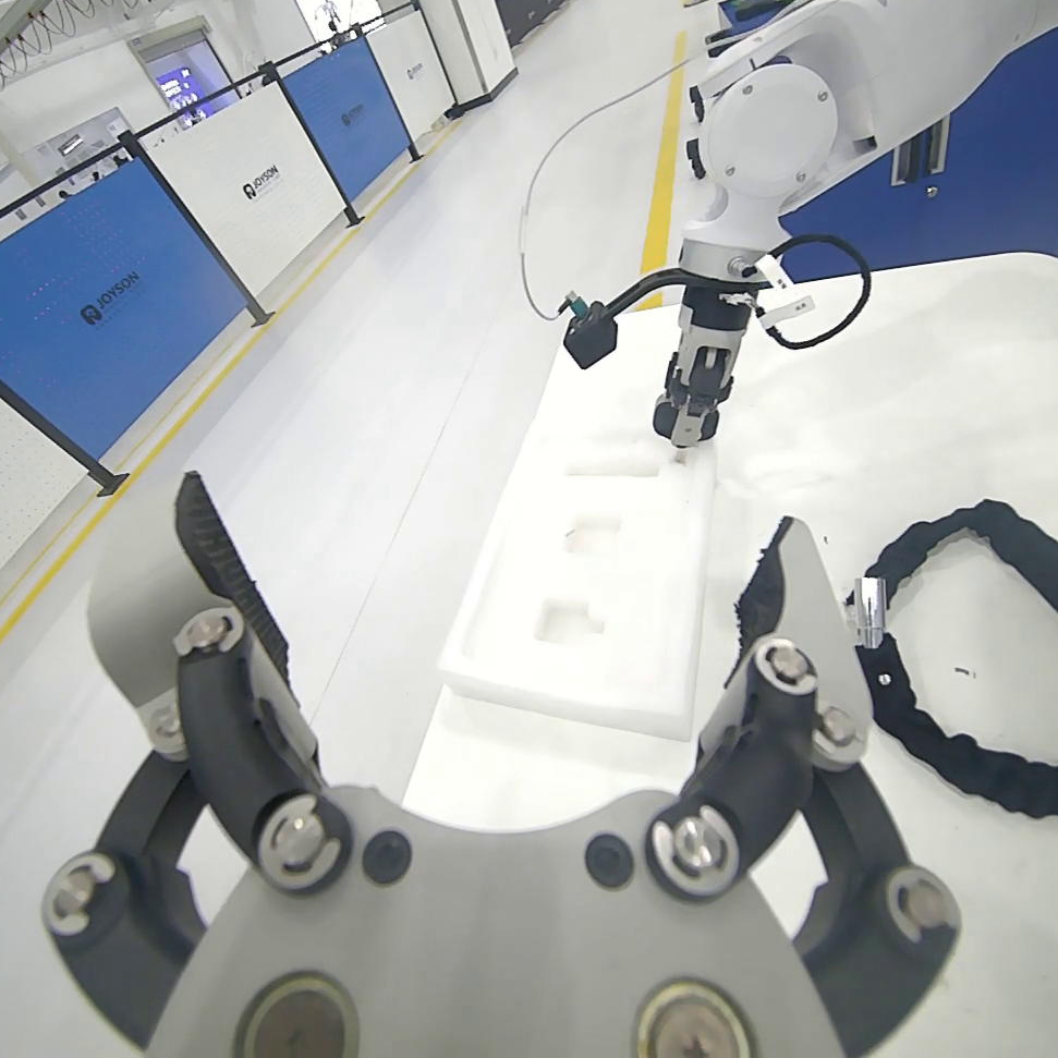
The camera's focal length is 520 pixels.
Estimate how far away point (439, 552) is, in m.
1.45
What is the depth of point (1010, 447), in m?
0.42
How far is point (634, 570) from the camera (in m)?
0.44
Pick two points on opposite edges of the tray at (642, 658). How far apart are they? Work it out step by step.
Actual size ≈ 20.4 cm
Opposite edges: (483, 545), (704, 586)
Apparent size = √((704 − 483)² + (586 − 545)²) = 225 px
